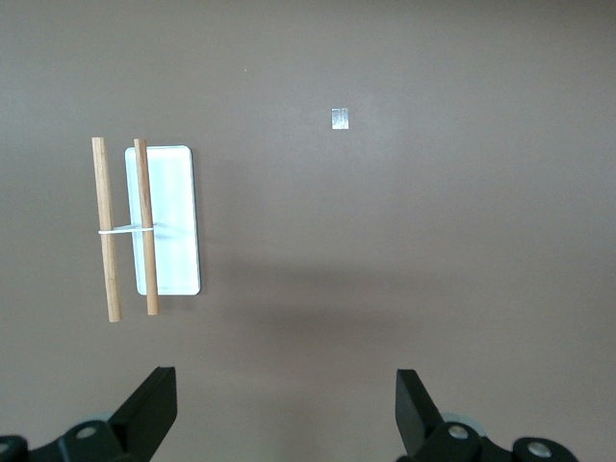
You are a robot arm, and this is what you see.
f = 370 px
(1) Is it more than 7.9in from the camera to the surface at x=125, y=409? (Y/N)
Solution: N
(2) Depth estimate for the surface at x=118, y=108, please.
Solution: around 22.9in
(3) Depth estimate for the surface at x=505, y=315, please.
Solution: around 22.7in
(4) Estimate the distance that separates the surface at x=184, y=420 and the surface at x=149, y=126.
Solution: around 19.6in
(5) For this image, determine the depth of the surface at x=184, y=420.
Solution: around 25.5in
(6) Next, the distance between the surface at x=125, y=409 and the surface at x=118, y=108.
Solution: around 23.0in
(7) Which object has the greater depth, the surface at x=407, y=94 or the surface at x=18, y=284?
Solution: the surface at x=18, y=284
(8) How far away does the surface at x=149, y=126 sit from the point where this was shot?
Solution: around 22.9in
